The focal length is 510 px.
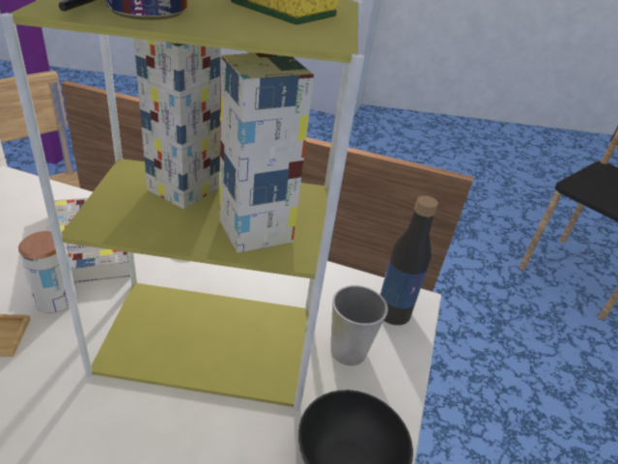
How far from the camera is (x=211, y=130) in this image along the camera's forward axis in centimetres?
62.4

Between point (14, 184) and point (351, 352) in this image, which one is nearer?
point (351, 352)

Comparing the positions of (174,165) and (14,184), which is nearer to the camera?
(174,165)

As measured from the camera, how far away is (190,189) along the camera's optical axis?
2.089ft

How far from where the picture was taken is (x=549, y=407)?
1.89m

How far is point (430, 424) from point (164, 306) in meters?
1.25

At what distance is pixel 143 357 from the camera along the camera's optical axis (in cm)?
74.9

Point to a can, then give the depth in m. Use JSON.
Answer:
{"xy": [43, 272], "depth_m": 0.745}

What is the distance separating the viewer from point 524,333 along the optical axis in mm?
2171

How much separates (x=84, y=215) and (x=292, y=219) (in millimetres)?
255

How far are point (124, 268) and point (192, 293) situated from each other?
13.2cm

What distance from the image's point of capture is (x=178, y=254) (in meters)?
0.57

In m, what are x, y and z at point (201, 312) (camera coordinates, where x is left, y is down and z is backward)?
(0.178, 0.133, -0.833)

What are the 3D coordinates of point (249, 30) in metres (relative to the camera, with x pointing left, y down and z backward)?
(0.053, -0.180, -0.455)

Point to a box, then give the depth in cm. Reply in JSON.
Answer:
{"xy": [262, 147], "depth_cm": 51.5}

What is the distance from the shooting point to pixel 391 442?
2.218 ft

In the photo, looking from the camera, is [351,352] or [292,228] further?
[351,352]

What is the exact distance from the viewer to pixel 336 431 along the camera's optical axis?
2.282 ft

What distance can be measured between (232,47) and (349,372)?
52.6 centimetres
